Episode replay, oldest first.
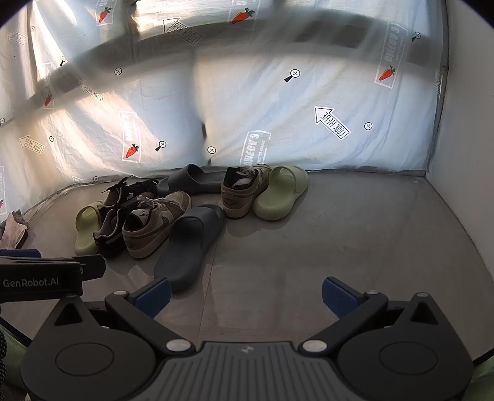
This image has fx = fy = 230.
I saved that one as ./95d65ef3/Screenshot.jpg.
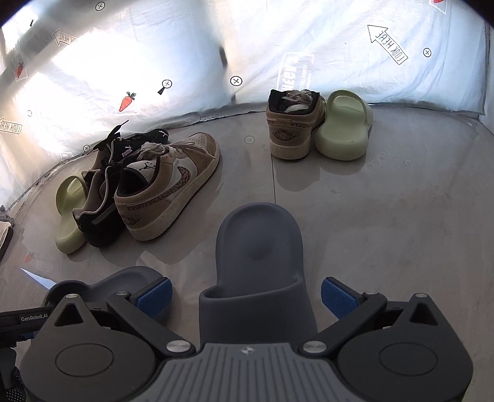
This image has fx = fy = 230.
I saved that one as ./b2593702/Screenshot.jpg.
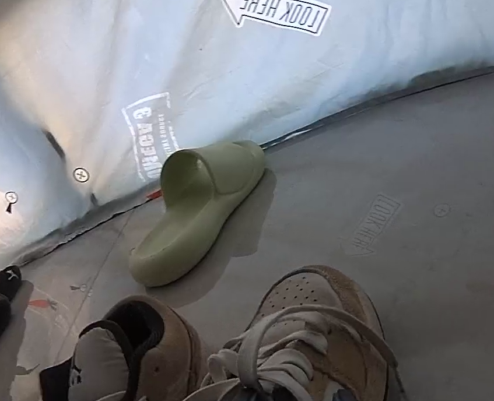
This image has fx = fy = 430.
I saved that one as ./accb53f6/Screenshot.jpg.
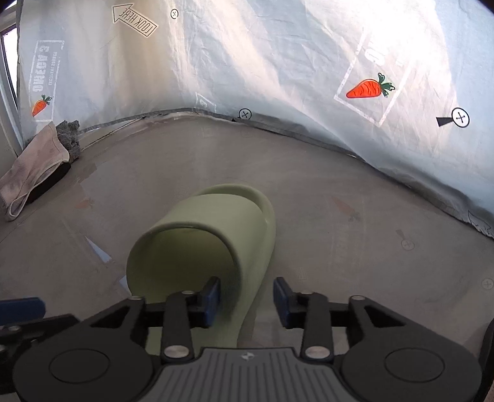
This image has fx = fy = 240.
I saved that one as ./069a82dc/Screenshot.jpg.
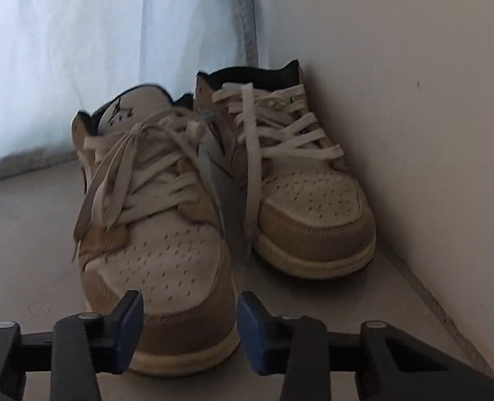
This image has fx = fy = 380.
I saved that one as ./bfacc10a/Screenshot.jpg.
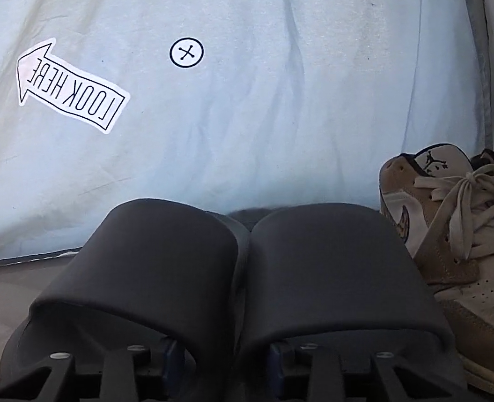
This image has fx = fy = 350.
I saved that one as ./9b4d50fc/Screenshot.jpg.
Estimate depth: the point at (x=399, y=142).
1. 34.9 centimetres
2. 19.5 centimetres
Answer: 1
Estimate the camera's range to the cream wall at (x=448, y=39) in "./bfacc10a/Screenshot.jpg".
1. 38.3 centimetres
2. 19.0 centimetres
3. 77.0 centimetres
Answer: 2
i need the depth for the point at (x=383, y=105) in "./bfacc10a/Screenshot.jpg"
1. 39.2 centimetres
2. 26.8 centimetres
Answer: 2
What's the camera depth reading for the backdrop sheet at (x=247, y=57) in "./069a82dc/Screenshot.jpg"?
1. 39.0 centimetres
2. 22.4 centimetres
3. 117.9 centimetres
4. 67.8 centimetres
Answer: 1
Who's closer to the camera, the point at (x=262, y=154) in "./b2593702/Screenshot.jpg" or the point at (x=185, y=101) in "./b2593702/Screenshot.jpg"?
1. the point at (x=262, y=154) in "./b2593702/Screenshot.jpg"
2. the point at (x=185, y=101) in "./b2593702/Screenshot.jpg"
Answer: 1
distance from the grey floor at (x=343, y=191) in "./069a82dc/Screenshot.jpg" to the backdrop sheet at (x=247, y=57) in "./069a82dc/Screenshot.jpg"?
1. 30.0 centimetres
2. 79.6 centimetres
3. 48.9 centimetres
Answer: 1
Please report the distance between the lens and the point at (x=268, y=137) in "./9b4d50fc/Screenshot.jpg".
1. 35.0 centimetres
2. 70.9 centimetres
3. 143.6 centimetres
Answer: 1
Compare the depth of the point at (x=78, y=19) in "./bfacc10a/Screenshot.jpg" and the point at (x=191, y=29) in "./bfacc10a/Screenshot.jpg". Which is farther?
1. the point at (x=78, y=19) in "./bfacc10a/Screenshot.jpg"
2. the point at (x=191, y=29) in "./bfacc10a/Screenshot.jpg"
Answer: 2
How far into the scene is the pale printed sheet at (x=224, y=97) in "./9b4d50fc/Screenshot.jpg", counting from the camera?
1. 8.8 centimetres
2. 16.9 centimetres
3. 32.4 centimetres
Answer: 3
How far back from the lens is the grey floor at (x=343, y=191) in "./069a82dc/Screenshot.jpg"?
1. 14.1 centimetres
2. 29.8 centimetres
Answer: 2
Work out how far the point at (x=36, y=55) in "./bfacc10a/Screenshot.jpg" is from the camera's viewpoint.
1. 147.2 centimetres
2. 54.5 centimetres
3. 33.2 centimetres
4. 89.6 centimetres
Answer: 3
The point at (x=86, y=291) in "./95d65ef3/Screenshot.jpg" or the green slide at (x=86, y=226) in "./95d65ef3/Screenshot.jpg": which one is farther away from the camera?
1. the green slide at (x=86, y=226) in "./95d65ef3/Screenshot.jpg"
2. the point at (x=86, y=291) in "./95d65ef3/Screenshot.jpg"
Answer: 1
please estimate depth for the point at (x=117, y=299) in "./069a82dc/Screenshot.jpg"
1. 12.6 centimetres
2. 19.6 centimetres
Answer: 2
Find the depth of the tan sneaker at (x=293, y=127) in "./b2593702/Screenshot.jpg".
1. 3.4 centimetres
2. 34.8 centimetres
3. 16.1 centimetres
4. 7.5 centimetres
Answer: 2
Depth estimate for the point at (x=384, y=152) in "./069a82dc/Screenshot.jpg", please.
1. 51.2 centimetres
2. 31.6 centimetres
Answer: 2
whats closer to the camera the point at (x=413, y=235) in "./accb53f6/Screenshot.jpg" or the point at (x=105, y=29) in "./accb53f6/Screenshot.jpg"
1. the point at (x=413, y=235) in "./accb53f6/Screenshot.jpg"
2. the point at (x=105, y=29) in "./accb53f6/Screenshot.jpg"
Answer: 1
